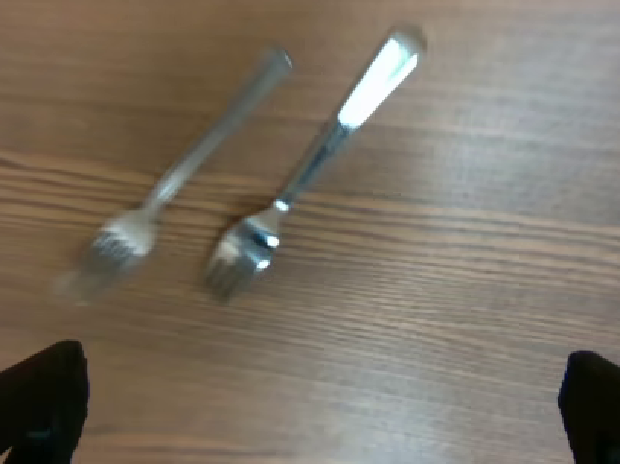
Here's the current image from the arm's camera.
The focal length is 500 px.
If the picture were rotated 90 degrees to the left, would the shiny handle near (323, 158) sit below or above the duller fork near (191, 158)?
Above.
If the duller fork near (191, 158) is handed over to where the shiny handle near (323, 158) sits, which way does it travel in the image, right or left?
Right.
